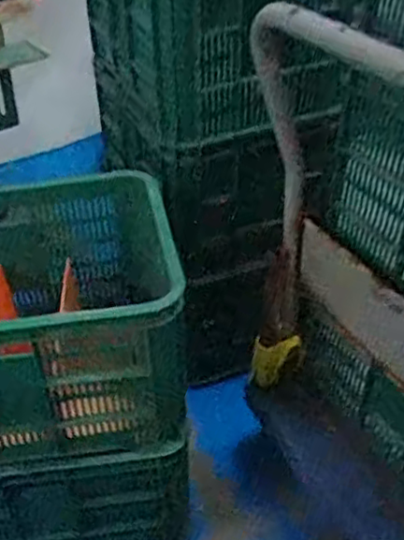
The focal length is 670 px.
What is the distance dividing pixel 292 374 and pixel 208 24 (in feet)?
1.981

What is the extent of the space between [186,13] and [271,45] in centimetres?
18.0

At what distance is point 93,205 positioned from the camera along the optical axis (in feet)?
3.611

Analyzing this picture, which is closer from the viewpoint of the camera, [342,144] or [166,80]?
[342,144]

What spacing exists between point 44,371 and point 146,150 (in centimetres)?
52.1

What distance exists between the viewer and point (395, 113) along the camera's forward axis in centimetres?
87.2

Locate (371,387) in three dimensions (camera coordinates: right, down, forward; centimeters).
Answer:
(27.0, 19.2, 109.5)

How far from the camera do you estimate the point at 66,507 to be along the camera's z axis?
3.514 ft

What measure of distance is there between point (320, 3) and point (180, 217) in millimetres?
427

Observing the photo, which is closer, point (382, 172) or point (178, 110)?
point (382, 172)

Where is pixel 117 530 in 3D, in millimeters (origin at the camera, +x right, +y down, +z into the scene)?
(-148, 459, 1131)

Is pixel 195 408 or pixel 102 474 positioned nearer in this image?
pixel 102 474

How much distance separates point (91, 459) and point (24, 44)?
1008 mm

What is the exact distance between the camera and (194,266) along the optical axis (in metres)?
1.383

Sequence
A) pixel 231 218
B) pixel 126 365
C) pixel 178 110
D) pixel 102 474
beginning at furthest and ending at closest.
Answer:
1. pixel 231 218
2. pixel 178 110
3. pixel 102 474
4. pixel 126 365

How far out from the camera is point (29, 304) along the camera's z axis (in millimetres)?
1206

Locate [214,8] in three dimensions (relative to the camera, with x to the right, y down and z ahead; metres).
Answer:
(0.014, -0.382, 1.066)

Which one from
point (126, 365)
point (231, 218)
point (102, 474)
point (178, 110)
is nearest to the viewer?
point (126, 365)

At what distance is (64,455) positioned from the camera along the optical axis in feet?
3.263

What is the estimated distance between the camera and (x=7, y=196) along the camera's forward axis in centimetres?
110.5

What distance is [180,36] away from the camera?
1.099 m

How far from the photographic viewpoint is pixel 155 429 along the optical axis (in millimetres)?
1000

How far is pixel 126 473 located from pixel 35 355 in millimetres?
300
